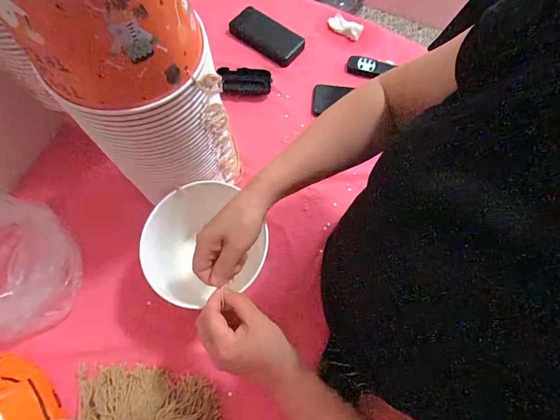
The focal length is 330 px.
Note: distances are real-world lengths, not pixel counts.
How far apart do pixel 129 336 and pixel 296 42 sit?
2.057ft

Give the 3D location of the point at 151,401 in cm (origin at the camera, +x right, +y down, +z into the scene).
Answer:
(-17.6, 26.1, 45.1)

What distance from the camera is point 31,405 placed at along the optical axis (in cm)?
42.2

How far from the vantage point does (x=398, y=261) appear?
18.49 inches

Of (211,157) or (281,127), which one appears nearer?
(211,157)

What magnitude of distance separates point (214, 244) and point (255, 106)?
1.229 feet

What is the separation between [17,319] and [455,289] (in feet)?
1.959

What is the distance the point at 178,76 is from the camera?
302mm

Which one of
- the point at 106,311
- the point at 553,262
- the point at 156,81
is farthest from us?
the point at 106,311

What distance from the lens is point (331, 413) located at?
37.9cm

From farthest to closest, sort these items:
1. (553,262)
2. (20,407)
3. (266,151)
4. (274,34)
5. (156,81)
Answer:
(274,34) → (266,151) → (20,407) → (553,262) → (156,81)

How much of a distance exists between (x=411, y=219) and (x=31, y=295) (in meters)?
0.544

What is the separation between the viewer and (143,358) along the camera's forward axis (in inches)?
19.35

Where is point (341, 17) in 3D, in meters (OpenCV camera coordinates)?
(0.133, -0.414, 0.711)

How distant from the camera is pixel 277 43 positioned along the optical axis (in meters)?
0.680

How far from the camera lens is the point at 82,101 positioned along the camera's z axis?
297 millimetres

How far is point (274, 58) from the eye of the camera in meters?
0.681

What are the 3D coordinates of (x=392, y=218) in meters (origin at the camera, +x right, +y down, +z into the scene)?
(0.158, 0.012, 0.466)

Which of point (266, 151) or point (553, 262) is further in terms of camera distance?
point (266, 151)

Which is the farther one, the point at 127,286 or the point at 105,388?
the point at 127,286

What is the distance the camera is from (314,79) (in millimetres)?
676

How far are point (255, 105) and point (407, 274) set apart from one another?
417 millimetres

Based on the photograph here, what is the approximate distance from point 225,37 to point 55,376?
2.213 feet
